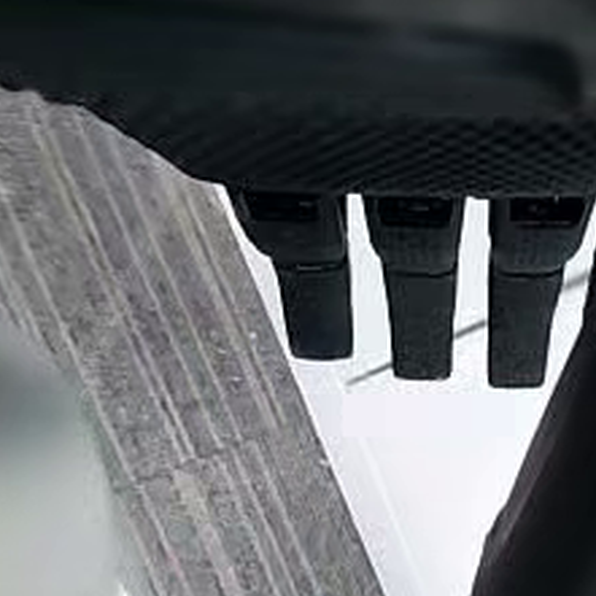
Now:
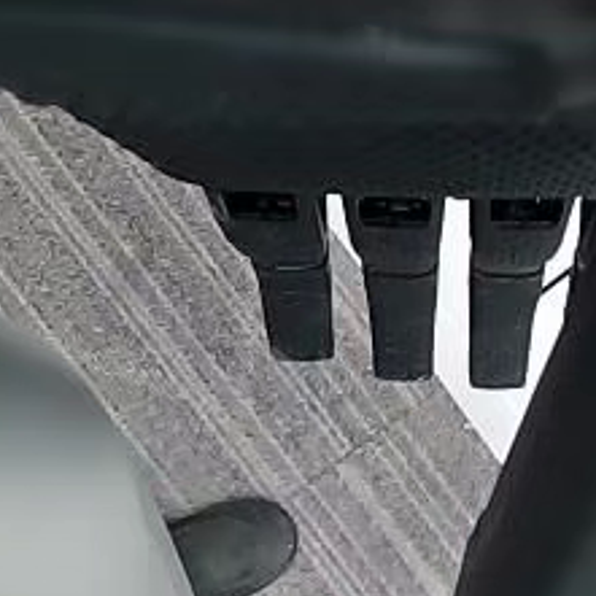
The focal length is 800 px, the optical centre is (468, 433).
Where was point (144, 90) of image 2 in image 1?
on the gripper
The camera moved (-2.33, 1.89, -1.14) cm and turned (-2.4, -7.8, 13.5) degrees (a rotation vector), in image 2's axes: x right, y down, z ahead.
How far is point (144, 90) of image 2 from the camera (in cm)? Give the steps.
Same point in image 1: it moves with the camera, so can't triangulate
Depth by eye: about 5.7 cm
